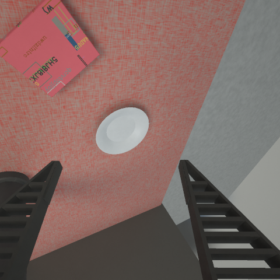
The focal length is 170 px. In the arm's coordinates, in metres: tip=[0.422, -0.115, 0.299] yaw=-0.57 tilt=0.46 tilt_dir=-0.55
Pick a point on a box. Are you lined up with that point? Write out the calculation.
Box: at (48, 47)
Going straight down, the gripper lands at: (54, 46)
Error right in the picture ~ -0.009 m
Error up in the picture ~ 0.000 m
Picture right, in the arm's axes = (cos(yaw), sin(yaw)) = (cos(-0.57), sin(-0.57)) = (0.842, -0.540)
Picture up, in the arm's axes = (-sin(yaw), cos(yaw)) = (0.540, 0.842)
Move = error right * picture right + error up * picture up = -0.009 * (0.842, -0.540) + 0.000 * (0.540, 0.842) = (-0.008, 0.005) m
Goal = tip + move = (0.422, -0.115) + (-0.008, 0.005) = (0.414, -0.110) m
Distance to move = sqrt((-0.008)**2 + 0.005**2) = 0.009 m
Lined up (within 0.02 m)? 0.009 < 0.02, so yes
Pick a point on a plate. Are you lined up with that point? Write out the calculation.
Plate: at (122, 130)
Going straight down, the gripper lands at: (54, 46)
Error right in the picture ~ 0.099 m
Error up in the picture ~ -0.217 m
Picture right, in the arm's axes = (cos(yaw), sin(yaw)) = (cos(-0.57), sin(-0.57)) = (0.842, -0.540)
Picture up, in the arm's axes = (-sin(yaw), cos(yaw)) = (0.540, 0.842)
Move = error right * picture right + error up * picture up = 0.099 * (0.842, -0.540) + (-0.217) * (0.540, 0.842) = (-0.034, -0.236) m
Goal = tip + move = (0.422, -0.115) + (-0.034, -0.236) = (0.388, -0.351) m
Distance to move = sqrt((-0.034)**2 + (-0.236)**2) = 0.238 m
Lined up (within 0.02 m)? 0.238 >= 0.02, so no
